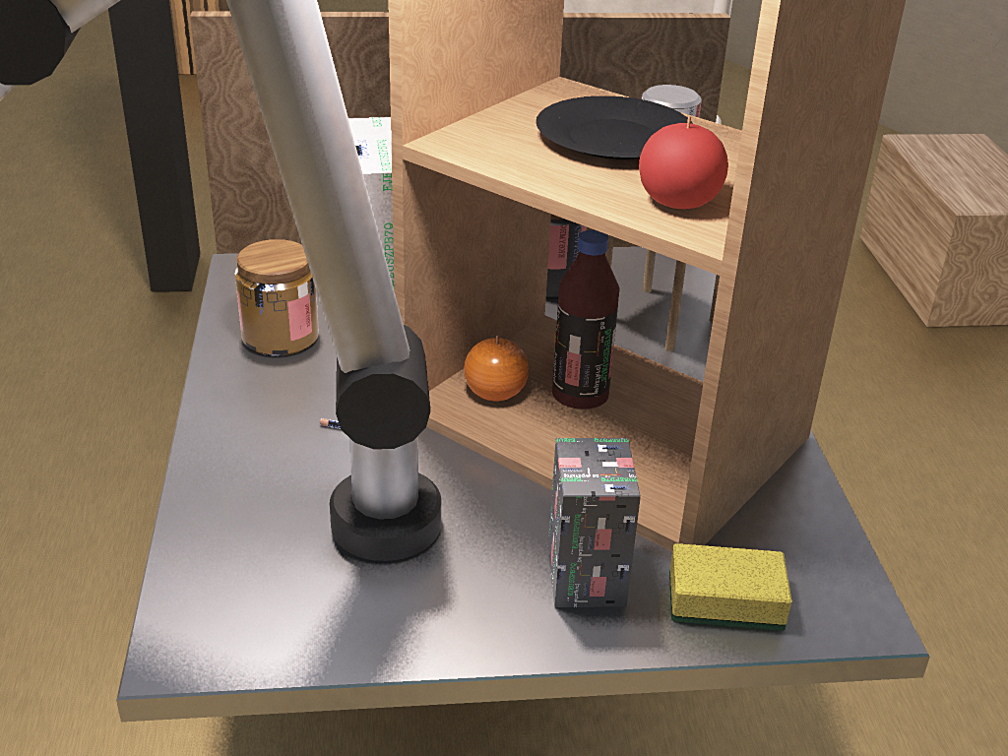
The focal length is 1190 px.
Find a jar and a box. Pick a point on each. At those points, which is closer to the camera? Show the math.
Jar: pixel (276, 297), depth ≈ 131.5 cm
Box: pixel (593, 522), depth ≈ 99.2 cm
Compare the depths: 99.2 < 131.5
Closer: box
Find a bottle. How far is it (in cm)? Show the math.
Location: (586, 326)
Edges: (557, 317), (615, 322)
Apparent size = √((615 - 557)² + (322 - 317)²) = 58 px
Real size ≈ 6.0 cm
Distance from the camera = focal length · real size / apparent size = 1190 · 6.0 / 58 = 123.1 cm
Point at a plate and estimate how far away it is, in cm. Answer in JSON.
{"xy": [605, 124], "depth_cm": 115.1}
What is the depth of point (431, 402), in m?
1.276
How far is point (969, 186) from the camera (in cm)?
260.0
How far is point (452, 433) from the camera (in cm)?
123.9
